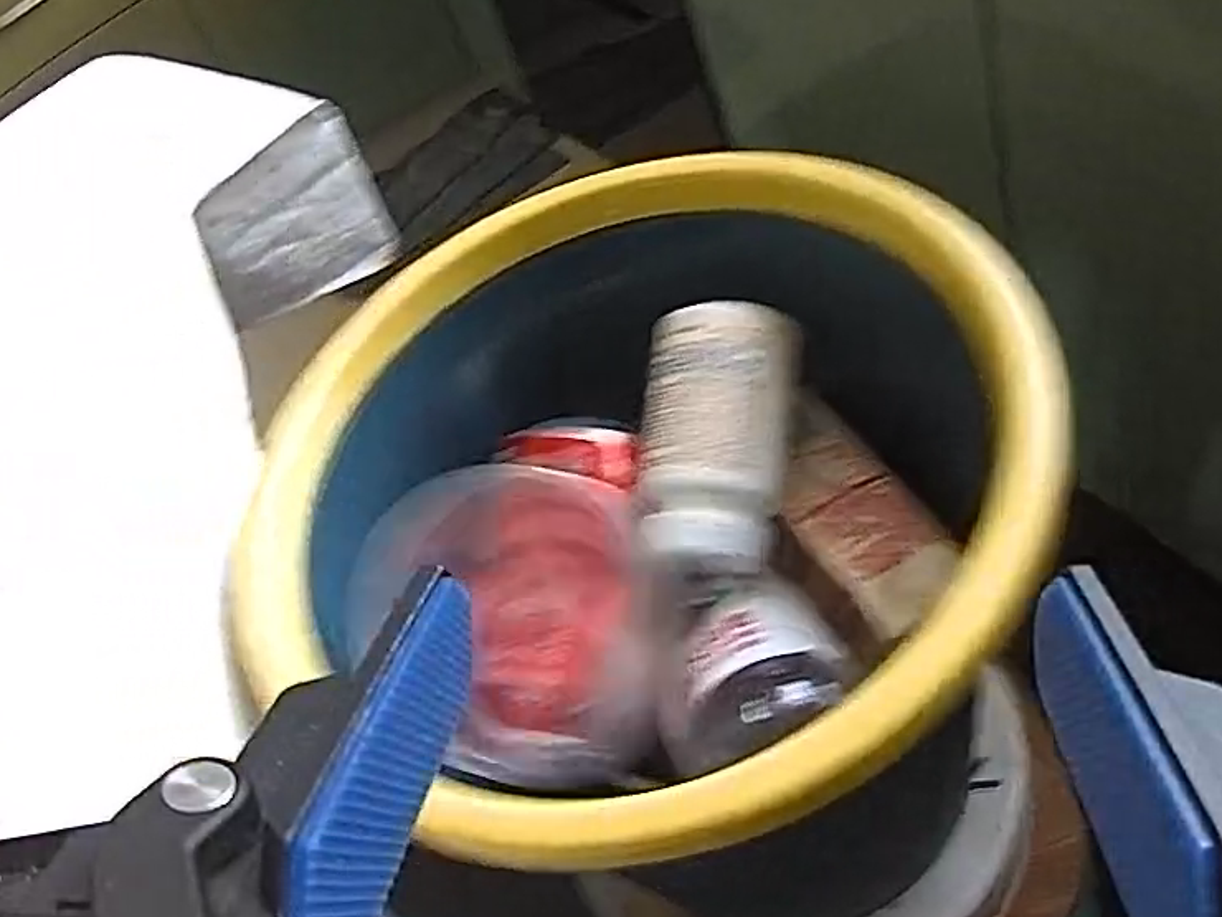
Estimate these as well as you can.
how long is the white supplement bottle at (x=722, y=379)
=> About 91mm
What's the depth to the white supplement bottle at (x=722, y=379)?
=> About 328mm
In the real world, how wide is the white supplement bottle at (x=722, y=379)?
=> About 47mm
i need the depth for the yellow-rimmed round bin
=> About 354mm
